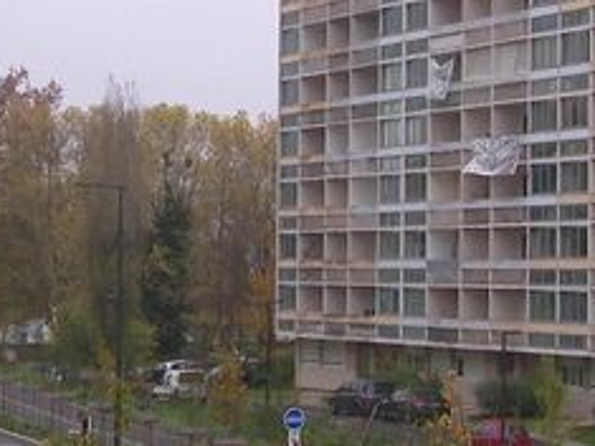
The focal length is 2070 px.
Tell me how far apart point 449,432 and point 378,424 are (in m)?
49.6

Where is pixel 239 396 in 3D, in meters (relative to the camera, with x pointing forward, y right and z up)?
(66.68, -1.84, -5.52)

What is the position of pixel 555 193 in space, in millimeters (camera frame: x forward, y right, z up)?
(77404, 9682, 1082)

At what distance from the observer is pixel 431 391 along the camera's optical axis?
79.8 meters

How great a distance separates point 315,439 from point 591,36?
18592 mm

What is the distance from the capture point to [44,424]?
68995mm

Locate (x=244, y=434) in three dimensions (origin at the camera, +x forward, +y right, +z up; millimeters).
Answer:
(69116, -1738, -6976)

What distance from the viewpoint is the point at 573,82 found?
251 ft

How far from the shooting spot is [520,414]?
76.8m

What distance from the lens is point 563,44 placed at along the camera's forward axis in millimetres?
77103

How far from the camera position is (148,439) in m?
67.2

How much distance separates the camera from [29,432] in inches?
2688

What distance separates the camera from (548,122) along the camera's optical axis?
78.1 metres

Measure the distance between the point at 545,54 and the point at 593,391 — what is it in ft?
42.3

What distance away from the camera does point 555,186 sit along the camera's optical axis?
254 ft
